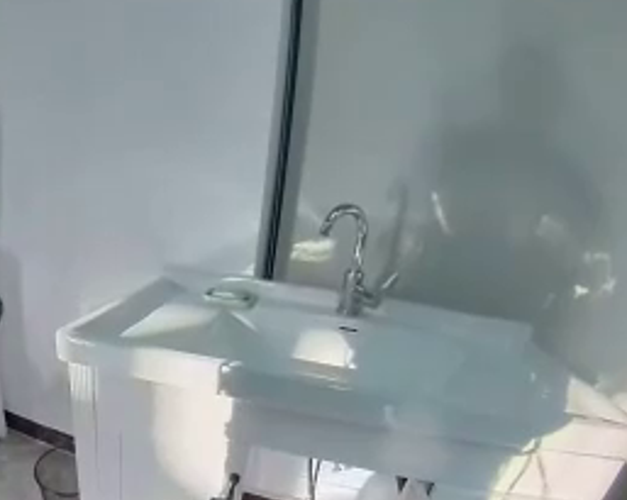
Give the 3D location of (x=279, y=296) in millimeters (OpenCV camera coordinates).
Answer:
(-84, 116, 931)

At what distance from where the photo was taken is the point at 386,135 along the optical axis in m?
1.062

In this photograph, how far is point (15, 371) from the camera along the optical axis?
3.418ft

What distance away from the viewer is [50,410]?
1053 millimetres

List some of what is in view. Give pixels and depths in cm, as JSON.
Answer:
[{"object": "vanity", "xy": [362, 364], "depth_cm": 84.4}]

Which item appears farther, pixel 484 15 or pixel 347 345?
pixel 484 15

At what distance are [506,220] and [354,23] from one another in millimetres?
690

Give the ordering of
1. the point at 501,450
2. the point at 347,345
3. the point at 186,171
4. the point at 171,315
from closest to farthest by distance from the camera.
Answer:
the point at 501,450
the point at 171,315
the point at 347,345
the point at 186,171

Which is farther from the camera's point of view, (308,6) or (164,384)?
(308,6)

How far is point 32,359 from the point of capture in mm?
1028

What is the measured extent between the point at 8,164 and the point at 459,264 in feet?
4.790

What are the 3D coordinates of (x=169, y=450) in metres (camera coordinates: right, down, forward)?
(-0.233, 0.342, 0.534)

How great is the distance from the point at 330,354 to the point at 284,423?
13.48 inches

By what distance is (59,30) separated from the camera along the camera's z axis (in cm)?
91.6

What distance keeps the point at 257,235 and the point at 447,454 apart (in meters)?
0.661

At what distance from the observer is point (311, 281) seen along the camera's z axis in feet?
3.592

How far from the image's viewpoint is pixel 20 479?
87.1 centimetres

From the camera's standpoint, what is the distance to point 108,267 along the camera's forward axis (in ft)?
3.212
